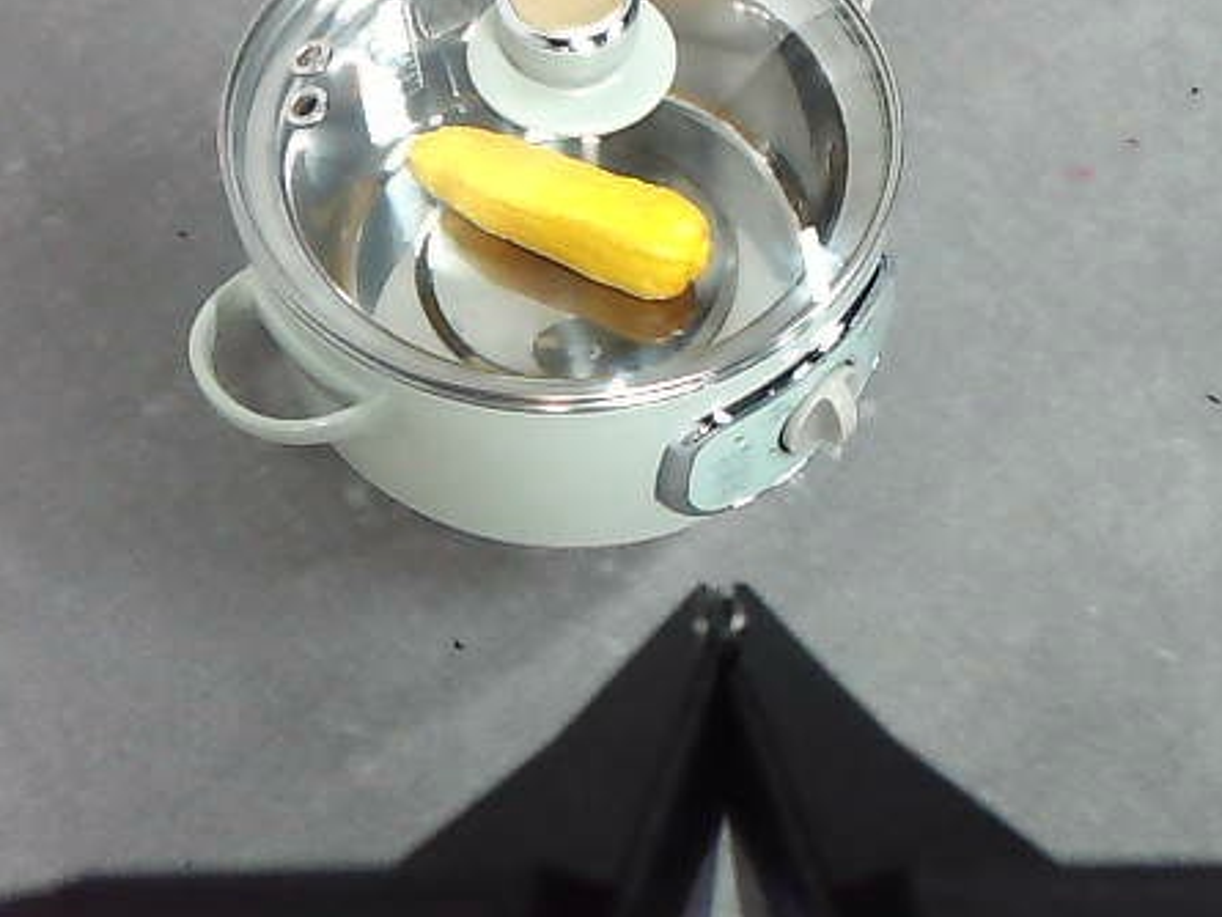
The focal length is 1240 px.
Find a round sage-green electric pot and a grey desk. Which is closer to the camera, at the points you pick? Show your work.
Round sage-green electric pot: pixel (542, 465), depth ≈ 42.2 cm
Grey desk: pixel (1195, 127), depth ≈ 63.8 cm
Comparison: 42.2 < 63.8
Closer: round sage-green electric pot
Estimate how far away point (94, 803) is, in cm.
45.5
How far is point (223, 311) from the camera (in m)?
0.424
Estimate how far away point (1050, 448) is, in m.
0.544
